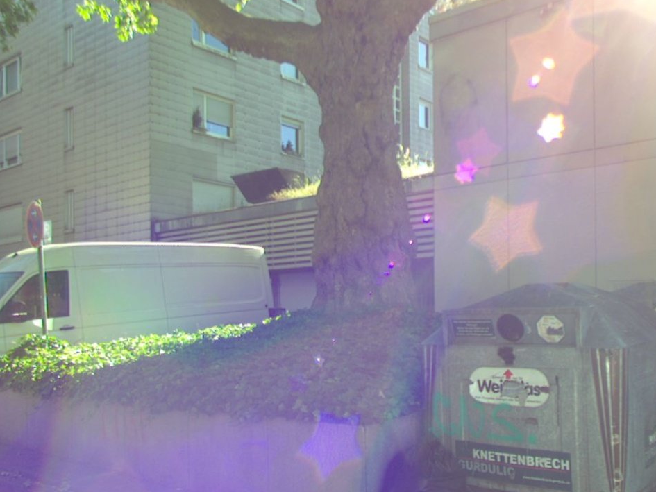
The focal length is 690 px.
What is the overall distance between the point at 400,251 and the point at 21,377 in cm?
506

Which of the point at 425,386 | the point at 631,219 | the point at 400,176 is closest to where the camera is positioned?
the point at 425,386

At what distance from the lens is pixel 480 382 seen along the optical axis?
15.2 feet

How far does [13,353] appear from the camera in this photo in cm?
883

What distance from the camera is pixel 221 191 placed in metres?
23.1

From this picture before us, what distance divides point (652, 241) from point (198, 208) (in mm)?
14613

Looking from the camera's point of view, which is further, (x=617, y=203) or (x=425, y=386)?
(x=617, y=203)

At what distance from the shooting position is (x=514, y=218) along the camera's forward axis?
42.9 feet

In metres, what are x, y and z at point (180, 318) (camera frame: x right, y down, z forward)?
(-2.62, 1.27, 12.28)

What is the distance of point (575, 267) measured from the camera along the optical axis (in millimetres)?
12179

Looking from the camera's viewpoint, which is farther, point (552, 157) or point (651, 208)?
point (552, 157)

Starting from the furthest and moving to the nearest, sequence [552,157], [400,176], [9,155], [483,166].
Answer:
[9,155]
[483,166]
[552,157]
[400,176]

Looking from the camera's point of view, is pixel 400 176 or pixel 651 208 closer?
pixel 400 176

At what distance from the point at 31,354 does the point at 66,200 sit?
16.8 m

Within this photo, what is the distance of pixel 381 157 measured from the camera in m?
9.66

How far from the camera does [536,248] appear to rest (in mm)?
12708

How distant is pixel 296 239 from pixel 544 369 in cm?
1289

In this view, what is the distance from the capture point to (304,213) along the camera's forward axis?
16.8 metres

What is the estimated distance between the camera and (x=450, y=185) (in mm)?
14032

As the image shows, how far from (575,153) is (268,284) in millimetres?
6300

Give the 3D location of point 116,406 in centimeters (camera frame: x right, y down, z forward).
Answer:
(-201, 149, 656)

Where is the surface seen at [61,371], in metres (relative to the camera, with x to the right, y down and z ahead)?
(-2.83, 1.31, 7.35)

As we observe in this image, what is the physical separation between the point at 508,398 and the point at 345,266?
5193mm
